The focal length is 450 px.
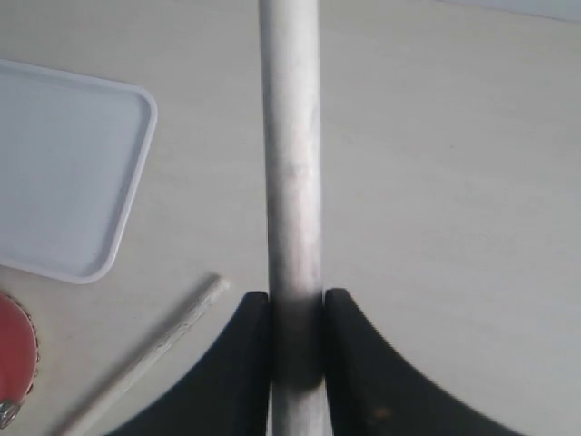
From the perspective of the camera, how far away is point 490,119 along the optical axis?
41.8 centimetres

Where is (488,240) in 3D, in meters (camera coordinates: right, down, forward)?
(0.175, 0.035, 0.395)

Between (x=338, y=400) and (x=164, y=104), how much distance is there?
0.41 m

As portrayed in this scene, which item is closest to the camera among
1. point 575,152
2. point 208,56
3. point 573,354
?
point 573,354

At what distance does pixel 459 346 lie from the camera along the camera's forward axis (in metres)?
0.38

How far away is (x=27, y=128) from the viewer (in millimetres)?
454

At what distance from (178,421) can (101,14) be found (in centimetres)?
50.4

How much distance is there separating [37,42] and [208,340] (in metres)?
0.36

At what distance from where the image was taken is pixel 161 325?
0.41 metres

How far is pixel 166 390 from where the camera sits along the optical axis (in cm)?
39.4

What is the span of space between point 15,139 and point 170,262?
205 mm

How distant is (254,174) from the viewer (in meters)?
0.43

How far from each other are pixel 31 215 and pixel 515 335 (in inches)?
17.78

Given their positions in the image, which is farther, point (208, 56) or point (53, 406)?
point (208, 56)

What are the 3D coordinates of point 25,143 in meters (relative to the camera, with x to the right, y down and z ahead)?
(-0.263, -0.057, 0.451)

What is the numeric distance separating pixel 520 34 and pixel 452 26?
0.06m

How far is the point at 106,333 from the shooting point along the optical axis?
40.8cm

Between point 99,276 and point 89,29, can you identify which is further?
point 89,29

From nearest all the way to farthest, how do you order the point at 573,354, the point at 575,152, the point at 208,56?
the point at 573,354 → the point at 575,152 → the point at 208,56

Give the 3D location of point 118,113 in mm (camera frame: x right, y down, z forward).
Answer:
(-170, -87, 450)

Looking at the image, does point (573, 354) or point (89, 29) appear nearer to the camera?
point (573, 354)

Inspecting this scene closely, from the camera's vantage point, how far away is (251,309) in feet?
0.34

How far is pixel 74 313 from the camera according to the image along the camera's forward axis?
1.359 feet
